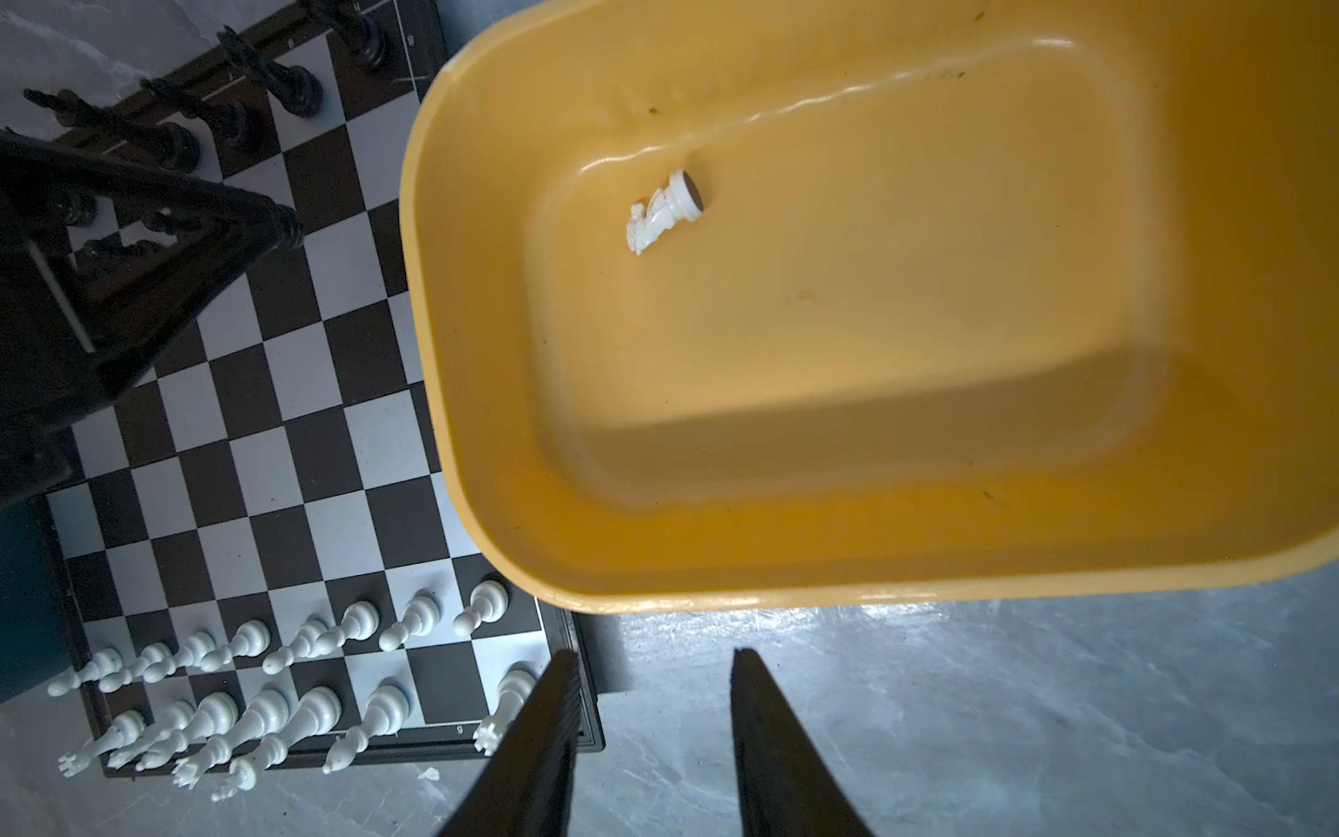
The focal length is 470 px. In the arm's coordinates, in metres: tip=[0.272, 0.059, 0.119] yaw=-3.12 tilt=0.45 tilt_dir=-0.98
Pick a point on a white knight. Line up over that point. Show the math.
White knight: pixel (663, 210)
Spot straight below the gripper: (689, 572)
Offset right in the image ≈ -0.019 m
Offset up in the image ≈ 0.111 m
Image right, in the arm's axes = (cos(yaw), sin(yaw)) = (cos(-3.12), sin(-3.12)) = (-1.000, -0.022)
Image up, in the arm's axes = (-sin(yaw), cos(yaw)) = (0.022, -1.000)
Move = offset right × image right + offset up × image up = -0.019 × (-1.000, -0.022) + 0.111 × (0.022, -1.000) = (0.021, -0.111) m
Goal = tip + move = (0.272, 0.059) + (0.021, -0.111) = (0.293, -0.052) m
Distance to move = √(0.021² + (-0.111)²) = 0.113 m
Lined up before the move (within 0.02 m)? 0.113 ≥ 0.02, so no
